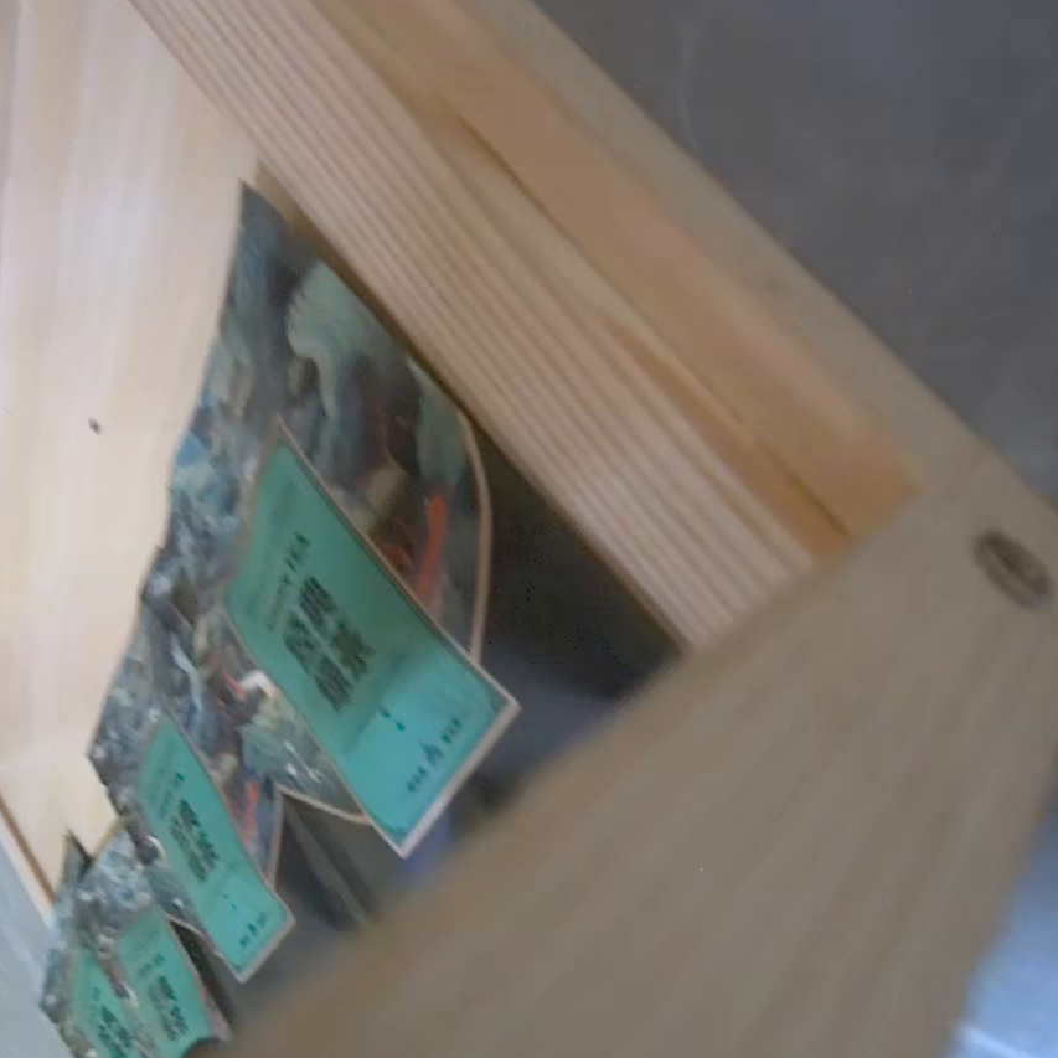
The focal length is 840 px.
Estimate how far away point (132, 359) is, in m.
0.18
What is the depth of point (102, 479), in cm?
20.4
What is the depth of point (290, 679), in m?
0.16
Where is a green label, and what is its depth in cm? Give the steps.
Position in the image: (403, 710)
Opposite edges: (250, 537), (459, 779)
Size in pixels = √((459 − 250)² + (779 − 537)²) = 320 px
Physical size ≈ 5.8 cm
Distance = focal length × physical size ÷ size in pixels = 840 × 5.8 ÷ 320 = 15.2 cm
